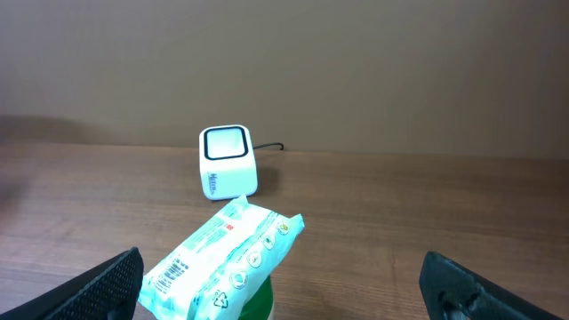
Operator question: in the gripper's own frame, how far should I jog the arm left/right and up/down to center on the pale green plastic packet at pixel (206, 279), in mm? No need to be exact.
49 millimetres left, 76 millimetres down.

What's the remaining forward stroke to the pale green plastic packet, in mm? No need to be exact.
~64 millimetres.

